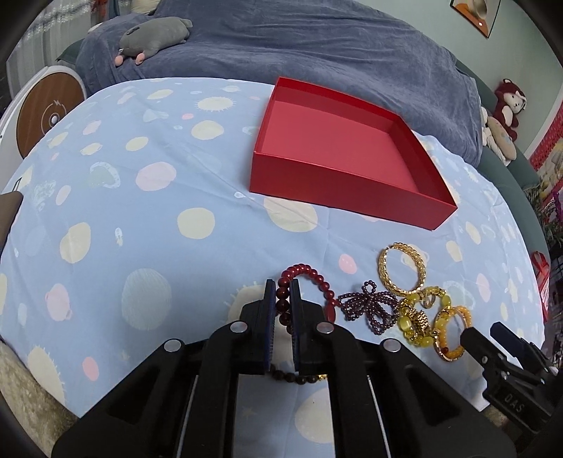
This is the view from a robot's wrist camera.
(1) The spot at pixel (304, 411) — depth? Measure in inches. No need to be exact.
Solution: 4in
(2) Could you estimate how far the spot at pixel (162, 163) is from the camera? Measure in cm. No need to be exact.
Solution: 21cm
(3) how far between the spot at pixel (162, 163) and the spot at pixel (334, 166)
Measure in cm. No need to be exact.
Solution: 21cm
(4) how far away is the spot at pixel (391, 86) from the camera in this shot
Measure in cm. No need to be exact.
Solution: 85cm
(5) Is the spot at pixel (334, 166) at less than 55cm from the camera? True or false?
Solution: true
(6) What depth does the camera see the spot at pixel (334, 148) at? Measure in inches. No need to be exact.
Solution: 11in
